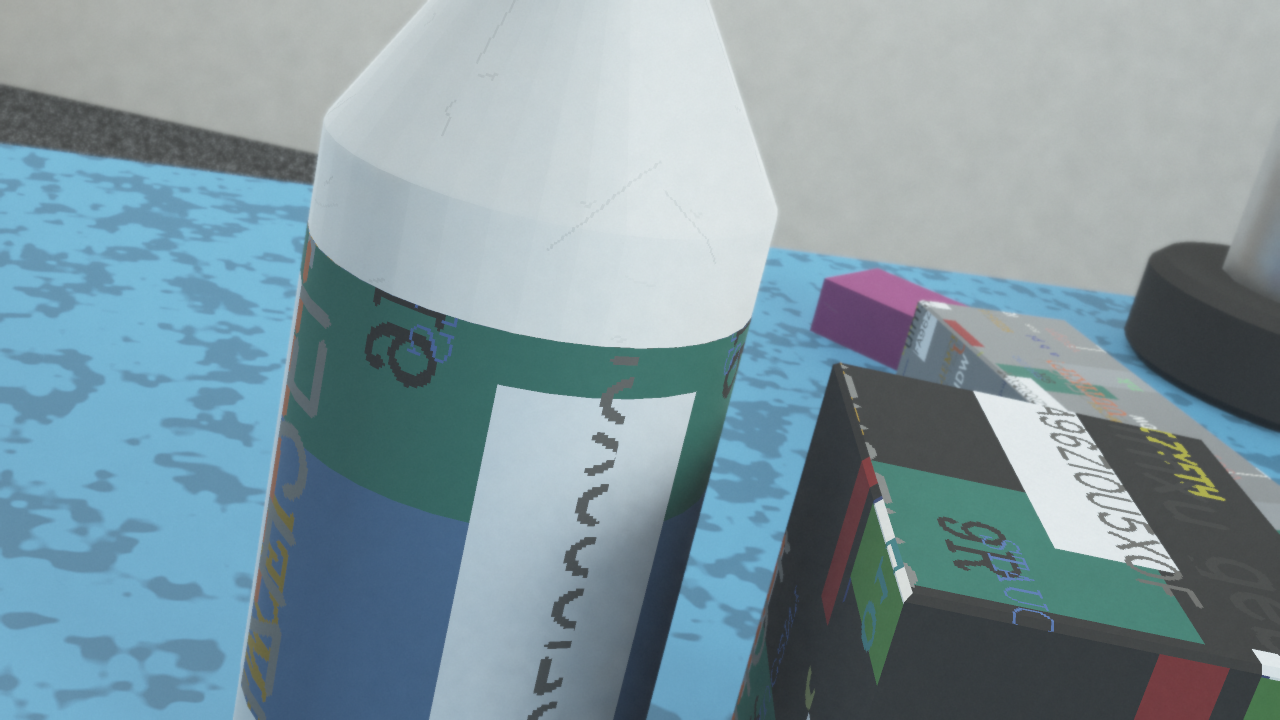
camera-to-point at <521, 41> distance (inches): 7.0
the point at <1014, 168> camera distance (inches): 124.6
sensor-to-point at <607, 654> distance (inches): 8.0
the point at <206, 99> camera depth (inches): 124.4
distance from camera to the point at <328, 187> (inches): 7.4
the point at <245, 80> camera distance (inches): 123.8
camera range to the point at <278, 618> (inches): 8.1
